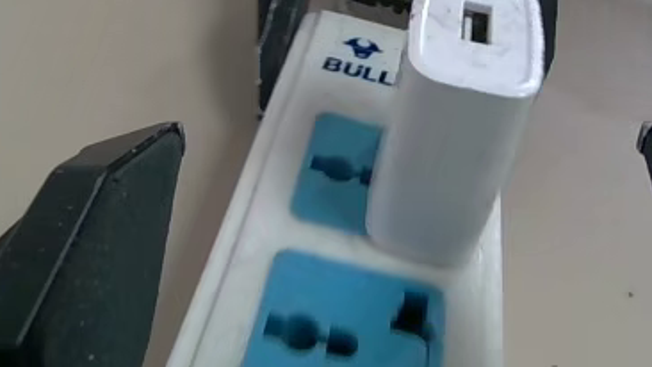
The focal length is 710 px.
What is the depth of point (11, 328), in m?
0.058
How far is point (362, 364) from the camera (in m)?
0.120
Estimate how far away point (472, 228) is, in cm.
13.1
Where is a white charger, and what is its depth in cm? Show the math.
Pixel: (472, 70)
Endpoints: (393, 100), (522, 130)
Apparent size = √((522 - 393)² + (130 - 100)²) = 132 px
Physical size ≈ 2.2 cm
Depth = focal length × physical size / apparent size = 710 × 2.2 / 132 = 11.8 cm
